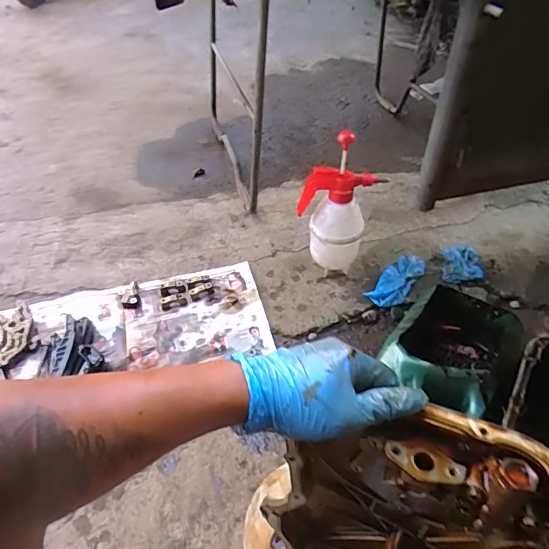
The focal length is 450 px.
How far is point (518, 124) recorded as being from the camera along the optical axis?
790mm

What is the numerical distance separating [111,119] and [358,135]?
0.854 meters

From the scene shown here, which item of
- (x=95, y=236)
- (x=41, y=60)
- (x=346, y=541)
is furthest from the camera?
(x=41, y=60)

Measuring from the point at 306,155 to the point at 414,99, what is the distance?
0.512 meters

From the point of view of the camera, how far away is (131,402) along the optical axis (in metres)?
0.279

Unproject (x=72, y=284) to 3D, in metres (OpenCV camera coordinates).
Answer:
(-0.465, 0.022, 1.033)

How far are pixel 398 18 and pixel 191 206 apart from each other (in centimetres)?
177.5

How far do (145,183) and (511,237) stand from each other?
38.95 inches

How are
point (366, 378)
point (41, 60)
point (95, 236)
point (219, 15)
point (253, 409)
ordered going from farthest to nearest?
point (219, 15), point (41, 60), point (95, 236), point (366, 378), point (253, 409)

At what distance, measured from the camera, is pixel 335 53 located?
6.642 ft

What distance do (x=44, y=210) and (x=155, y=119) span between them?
569 millimetres

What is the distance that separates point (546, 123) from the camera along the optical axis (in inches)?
31.03

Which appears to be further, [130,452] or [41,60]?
[41,60]

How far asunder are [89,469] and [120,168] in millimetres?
1250

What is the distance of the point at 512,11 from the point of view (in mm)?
652

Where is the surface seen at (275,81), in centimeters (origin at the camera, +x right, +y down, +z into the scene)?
(0.4, -74.6, 174.3)

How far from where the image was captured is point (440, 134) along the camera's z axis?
2.662 feet

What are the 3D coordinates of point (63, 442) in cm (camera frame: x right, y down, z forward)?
(-11.6, 9.2, 24.6)

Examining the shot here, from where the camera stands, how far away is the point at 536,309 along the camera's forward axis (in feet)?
3.170

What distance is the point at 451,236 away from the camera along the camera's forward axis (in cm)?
113.0

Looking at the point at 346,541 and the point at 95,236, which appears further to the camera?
the point at 95,236

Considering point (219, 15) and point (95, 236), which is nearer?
point (95, 236)

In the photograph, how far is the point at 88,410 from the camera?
26.4 cm
